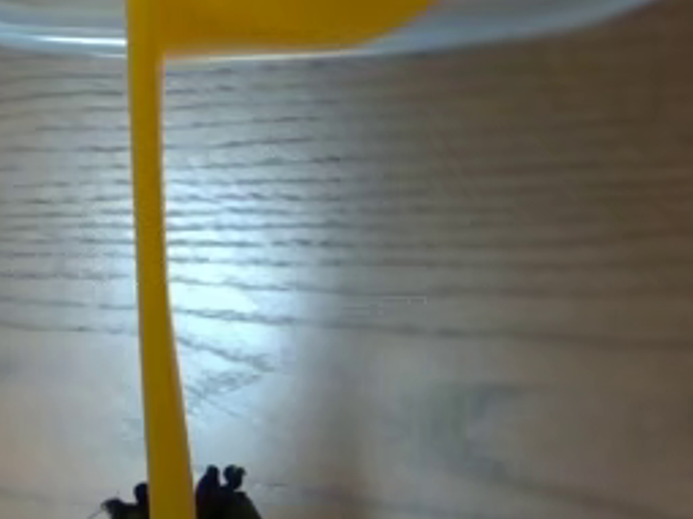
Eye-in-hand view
1. Would you say the tub located at column 33, row 17 sits under 0.2 metres away from the camera?
yes
2. farther from camera: the spot at pixel column 430, row 85 than the spot at pixel column 101, row 349?
no
3. From this vantage point, how far off is the spot at pixel column 63, row 251? Use a full sentence.
The depth of the spot at pixel column 63, row 251 is 0.261 metres.
4. Camera-to-spot at pixel column 637, row 292 range? Use a full sentence.
The spot at pixel column 637, row 292 appears at a camera distance of 0.258 metres.
5. The spot at pixel column 61, row 495 — depth? Use a full sentence.
Relative to the camera, the spot at pixel column 61, row 495 sits at a depth of 0.312 metres.
